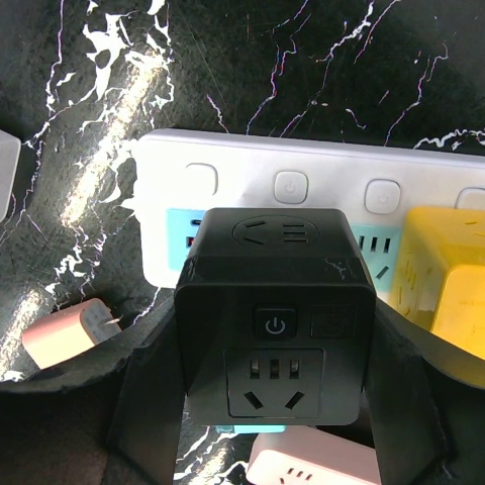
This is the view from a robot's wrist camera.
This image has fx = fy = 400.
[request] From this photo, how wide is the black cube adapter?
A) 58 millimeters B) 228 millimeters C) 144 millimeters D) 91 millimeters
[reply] A) 58 millimeters
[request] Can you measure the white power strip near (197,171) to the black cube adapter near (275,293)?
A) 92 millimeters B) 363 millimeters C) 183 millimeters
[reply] A) 92 millimeters
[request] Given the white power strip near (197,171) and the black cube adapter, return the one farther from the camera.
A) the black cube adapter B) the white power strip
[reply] B) the white power strip
